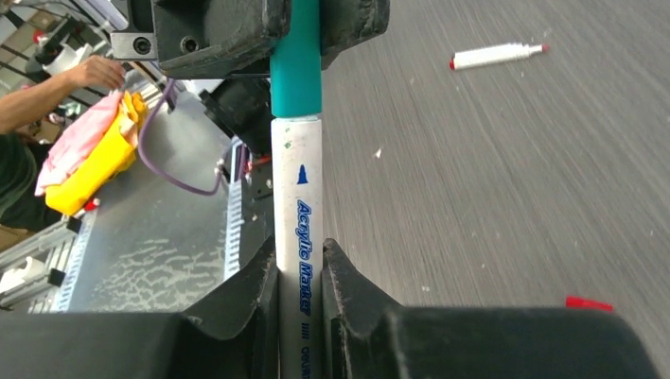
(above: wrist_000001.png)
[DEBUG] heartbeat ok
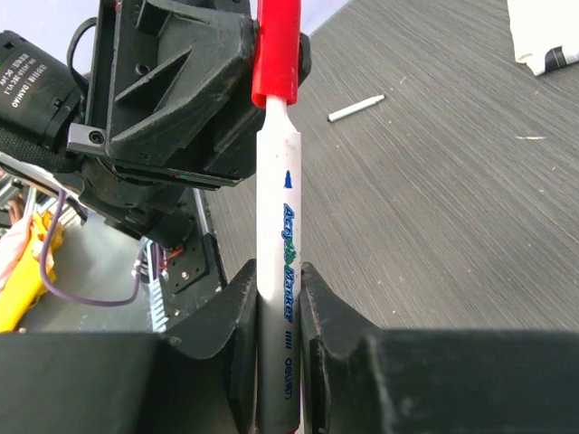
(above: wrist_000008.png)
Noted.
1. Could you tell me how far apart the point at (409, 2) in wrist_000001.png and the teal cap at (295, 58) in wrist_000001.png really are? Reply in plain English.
The distance is about 64.7 centimeters.
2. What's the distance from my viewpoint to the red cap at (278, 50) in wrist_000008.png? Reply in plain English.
I'd say 10.3 centimeters.
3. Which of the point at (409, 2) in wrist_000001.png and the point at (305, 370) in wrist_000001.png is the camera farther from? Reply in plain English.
Farther: the point at (409, 2) in wrist_000001.png
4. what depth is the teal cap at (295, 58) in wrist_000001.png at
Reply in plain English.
I'd estimate 9.6 centimeters.
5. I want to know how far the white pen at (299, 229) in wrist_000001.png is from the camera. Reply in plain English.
It's about 10.5 centimeters away.
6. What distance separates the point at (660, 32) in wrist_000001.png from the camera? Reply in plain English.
About 43.7 centimeters from the camera.
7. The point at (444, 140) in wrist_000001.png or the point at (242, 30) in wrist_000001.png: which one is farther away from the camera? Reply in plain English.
It's the point at (444, 140) in wrist_000001.png.
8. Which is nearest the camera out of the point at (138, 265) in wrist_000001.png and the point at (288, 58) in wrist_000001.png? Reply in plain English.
The point at (288, 58) in wrist_000001.png is closer.
